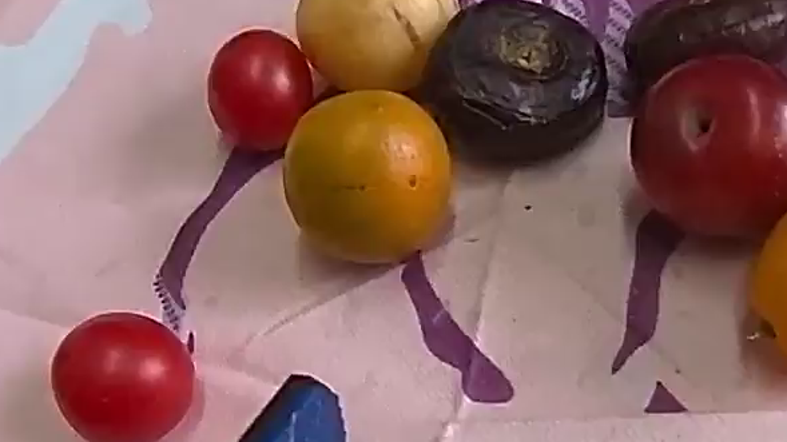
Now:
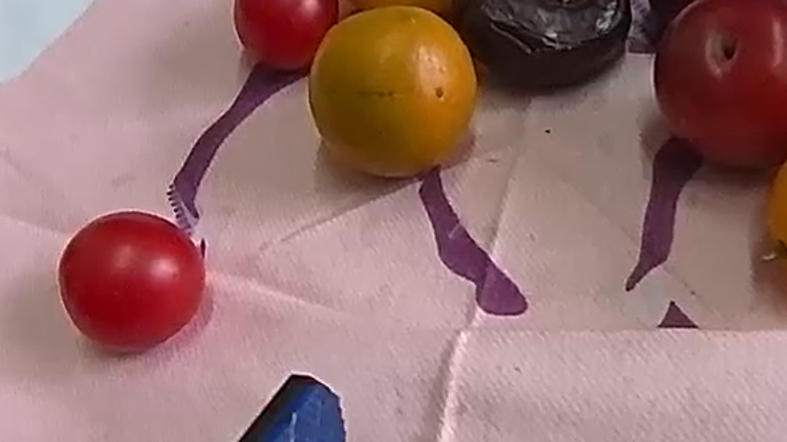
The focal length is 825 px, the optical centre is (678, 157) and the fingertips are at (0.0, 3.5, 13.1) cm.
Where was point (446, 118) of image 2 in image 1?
[421, 206]
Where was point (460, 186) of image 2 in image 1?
[441, 268]
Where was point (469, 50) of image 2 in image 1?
[442, 130]
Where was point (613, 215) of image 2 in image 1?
[596, 293]
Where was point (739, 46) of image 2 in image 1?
[715, 119]
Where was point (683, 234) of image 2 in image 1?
[667, 310]
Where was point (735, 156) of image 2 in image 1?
[717, 228]
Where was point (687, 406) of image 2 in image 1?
out of view
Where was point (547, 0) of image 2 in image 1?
[519, 73]
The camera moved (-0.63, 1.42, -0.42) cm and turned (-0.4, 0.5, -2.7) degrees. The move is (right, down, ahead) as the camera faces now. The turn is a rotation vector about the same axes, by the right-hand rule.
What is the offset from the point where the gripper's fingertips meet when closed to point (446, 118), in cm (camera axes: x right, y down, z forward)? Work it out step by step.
Same point in image 1: (421, 206)
Lens distortion: small
Corrected for the turn = (421, 206) rotated by (0.4, -0.5, 2.7) degrees = (411, 188)
Disparity in y = 188 - 118 = 70 px
Pixels from centre = 188 - 157 = 31 px
Depth = (focal length * move down - pixels from centre * move ahead) / disparity = (825 * 1.42 - 31 * (-0.42)) / 70 = (1171.5 - (-13.02)) / 70 = 1184.52 / 70 = 16.9 cm
Right of the camera = (x - centre x) * depth / focal length = (446 - 678) * 16.9 / 825 = -4.8 cm
Down from the camera = (y - centre y) * depth / focal length = (118 - 157) * 16.9 / 825 = -0.8 cm
Offset = (right, down, depth) - fingertips = (-4.8, -0.8, 16.9) - (0.0, 3.5, 13.1) = (-4.8, -4.3, 3.8) cm
Would closing now pinch that exact spot? no
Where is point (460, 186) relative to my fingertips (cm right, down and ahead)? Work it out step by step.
Same point in image 1: (441, 268)
Lens distortion: small
Corrected for the turn = (441, 268) rotated by (0.4, -0.5, 2.7) degrees = (429, 251)
Disparity in y = 251 - 186 = 65 px
Pixels from centre = 251 - 157 = 94 px
Depth = (focal length * move down - pixels from centre * move ahead) / disparity = (825 * 1.42 - 94 * (-0.42)) / 65 = (1171.5 - (-39.48)) / 65 = 1210.98 / 65 = 18.6 cm
Right of the camera = (x - centre x) * depth / focal length = (460 - 678) * 18.6 / 825 = -4.9 cm
Down from the camera = (y - centre y) * depth / focal length = (186 - 157) * 18.6 / 825 = 0.7 cm
Offset = (right, down, depth) - fingertips = (-4.9, 0.7, 18.6) - (0.0, 3.5, 13.1) = (-4.9, -2.8, 5.5) cm
Would closing now pinch that exact spot? no
